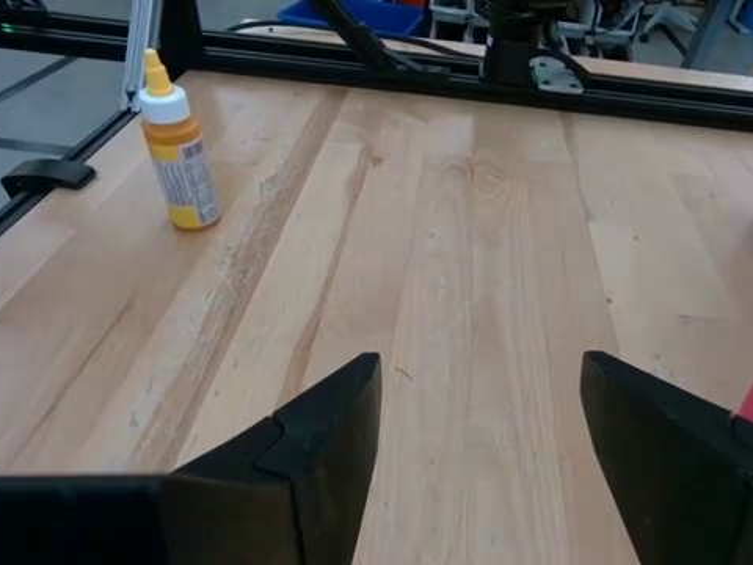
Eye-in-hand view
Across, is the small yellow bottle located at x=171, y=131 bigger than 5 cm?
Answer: Nope
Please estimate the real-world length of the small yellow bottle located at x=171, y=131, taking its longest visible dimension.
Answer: 11.7 cm
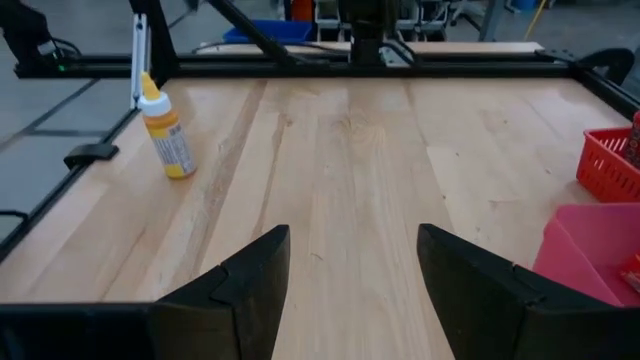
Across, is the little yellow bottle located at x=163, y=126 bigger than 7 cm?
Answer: Nope
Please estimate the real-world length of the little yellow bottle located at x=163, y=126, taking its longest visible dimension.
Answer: 11.9 cm
